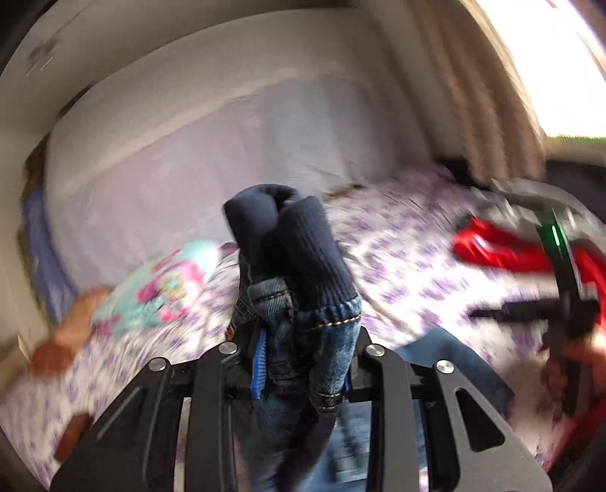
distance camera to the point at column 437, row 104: 73.0 centimetres
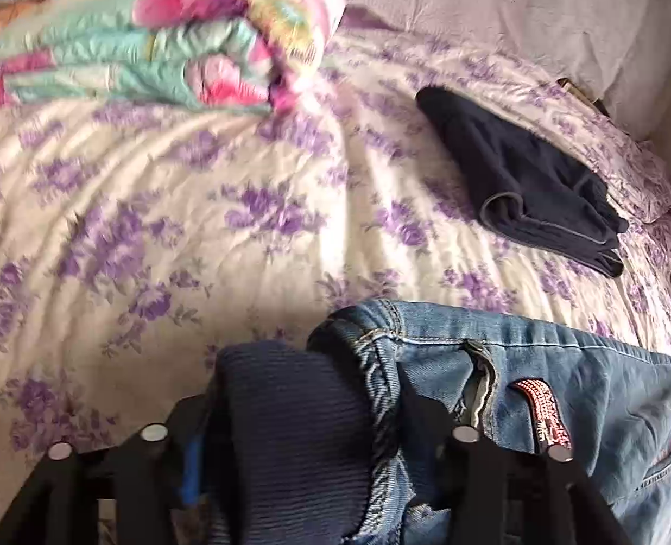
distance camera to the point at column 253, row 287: 15.4 centimetres
